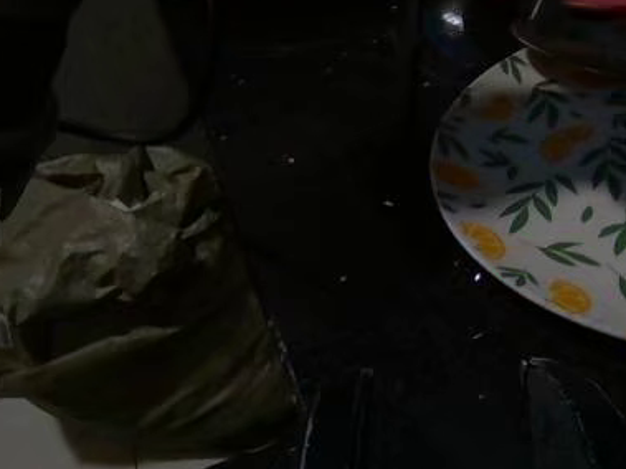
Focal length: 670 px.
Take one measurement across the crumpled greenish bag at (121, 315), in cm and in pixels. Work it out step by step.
Real size ≈ 46.2 cm
Edge pixels: (107, 154), (134, 462)
Apparent size = sqrt((134 - 107)^2 + (462 - 154)^2) = 309 px
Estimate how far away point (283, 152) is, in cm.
28.2
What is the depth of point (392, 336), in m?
0.20
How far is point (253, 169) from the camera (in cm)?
27.7
